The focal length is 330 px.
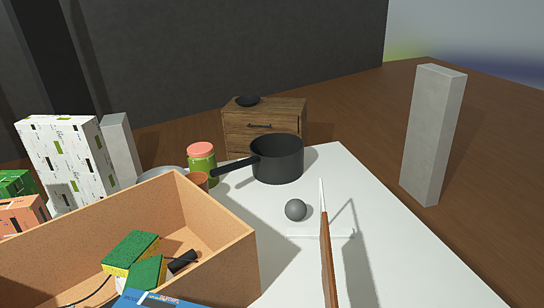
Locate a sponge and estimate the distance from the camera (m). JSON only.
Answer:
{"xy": [130, 252], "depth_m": 0.653}

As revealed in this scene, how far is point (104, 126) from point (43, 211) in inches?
65.94

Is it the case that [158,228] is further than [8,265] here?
Yes

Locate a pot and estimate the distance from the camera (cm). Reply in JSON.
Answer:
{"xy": [271, 165], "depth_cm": 95.2}

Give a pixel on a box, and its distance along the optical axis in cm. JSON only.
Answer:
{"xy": [69, 159], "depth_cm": 81.9}

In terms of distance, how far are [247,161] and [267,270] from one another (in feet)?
1.054

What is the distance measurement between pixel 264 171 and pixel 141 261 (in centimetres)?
45.6

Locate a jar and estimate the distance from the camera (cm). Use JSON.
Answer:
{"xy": [203, 160], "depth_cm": 93.0}

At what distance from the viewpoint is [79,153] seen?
80.3cm

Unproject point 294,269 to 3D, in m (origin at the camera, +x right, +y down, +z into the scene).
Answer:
(0.047, 0.247, 0.702)

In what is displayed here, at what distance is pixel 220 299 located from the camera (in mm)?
567

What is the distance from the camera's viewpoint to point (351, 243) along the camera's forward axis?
29.87 inches

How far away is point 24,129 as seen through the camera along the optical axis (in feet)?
2.613

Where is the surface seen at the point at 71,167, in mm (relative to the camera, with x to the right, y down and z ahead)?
(-508, 33, 831)

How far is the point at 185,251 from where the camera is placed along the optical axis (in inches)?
30.03

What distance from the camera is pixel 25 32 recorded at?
182.4cm

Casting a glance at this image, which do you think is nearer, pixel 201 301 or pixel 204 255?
pixel 201 301

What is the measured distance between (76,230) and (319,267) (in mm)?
503

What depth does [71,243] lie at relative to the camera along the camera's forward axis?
0.658 meters

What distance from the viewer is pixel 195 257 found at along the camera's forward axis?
0.727 m

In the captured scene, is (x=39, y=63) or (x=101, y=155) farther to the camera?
(x=39, y=63)
